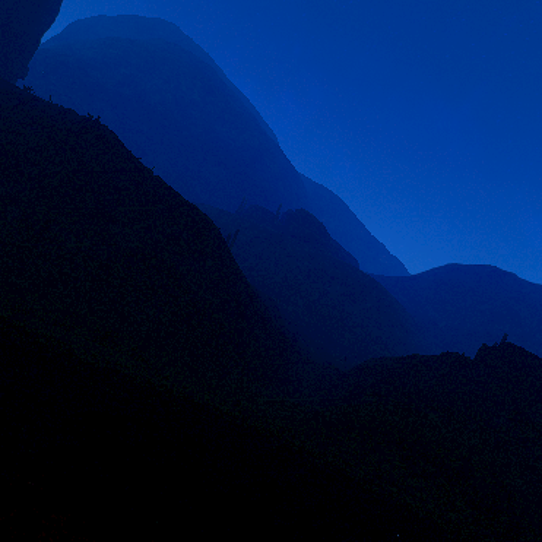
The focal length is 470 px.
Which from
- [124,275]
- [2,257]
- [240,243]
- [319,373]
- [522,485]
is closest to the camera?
[522,485]

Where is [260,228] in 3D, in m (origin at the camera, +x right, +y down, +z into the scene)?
(-1.46, -5.80, 67.83)

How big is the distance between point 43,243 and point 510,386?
2625 cm

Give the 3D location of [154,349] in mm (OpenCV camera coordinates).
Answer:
(-5616, 3833, 22184)

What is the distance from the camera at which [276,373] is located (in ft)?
98.1

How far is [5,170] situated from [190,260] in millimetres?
10938

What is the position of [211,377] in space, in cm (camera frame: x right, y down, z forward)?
(-300, 537, 2294)

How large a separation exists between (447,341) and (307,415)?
2306 inches

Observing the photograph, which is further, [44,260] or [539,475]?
[44,260]

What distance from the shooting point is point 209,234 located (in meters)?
31.1

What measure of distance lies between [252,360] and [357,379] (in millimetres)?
8898

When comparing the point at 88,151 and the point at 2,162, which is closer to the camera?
the point at 2,162

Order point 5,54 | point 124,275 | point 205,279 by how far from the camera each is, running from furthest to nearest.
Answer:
point 5,54
point 205,279
point 124,275

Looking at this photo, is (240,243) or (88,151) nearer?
(88,151)

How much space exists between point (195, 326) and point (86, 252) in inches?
269

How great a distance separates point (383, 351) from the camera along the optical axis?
5700 centimetres

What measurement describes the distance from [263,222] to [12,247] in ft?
178

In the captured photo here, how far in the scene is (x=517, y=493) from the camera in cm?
1760

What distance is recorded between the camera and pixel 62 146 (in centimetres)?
2993

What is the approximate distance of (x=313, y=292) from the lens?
198ft

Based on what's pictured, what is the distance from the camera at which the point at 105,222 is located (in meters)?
26.5

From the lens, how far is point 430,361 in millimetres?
30884

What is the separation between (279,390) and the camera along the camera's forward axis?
1095 inches
